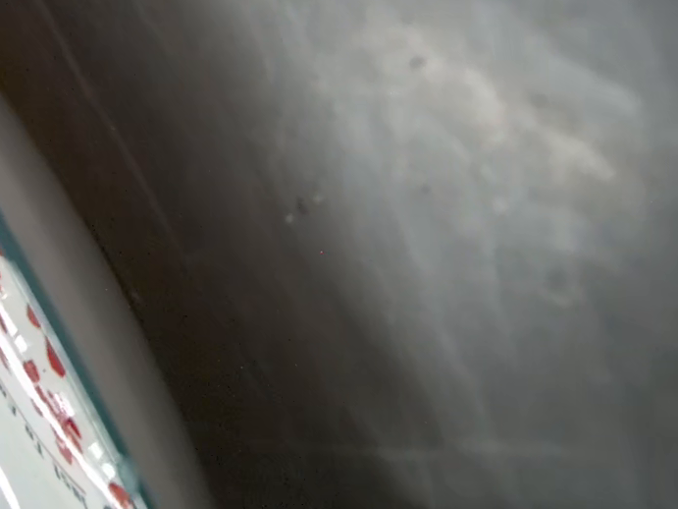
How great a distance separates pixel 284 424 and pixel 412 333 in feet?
0.106

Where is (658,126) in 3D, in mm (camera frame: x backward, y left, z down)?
(-43, -19, -8)

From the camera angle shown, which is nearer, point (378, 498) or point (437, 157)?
point (437, 157)

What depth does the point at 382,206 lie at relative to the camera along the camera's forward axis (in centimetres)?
6.1

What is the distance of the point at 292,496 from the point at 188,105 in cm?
5.6

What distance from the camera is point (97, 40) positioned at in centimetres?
8.0

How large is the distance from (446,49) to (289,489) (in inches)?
2.73

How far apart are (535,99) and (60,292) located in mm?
45

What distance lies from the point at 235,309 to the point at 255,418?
18 millimetres

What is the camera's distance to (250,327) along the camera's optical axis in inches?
3.40

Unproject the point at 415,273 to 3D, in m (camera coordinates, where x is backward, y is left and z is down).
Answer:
(-0.063, -0.006, 0.001)

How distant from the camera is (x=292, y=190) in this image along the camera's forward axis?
0.224ft

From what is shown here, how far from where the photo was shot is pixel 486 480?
0.228 feet

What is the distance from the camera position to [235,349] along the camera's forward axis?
0.091 meters

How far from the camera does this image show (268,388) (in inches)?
3.54

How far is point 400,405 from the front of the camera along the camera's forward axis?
0.073 m

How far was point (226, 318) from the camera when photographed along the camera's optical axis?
8.9 cm

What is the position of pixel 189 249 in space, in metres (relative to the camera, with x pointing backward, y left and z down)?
(-0.088, 0.021, -0.001)

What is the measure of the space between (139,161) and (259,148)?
26 millimetres

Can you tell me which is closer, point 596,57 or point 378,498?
point 596,57
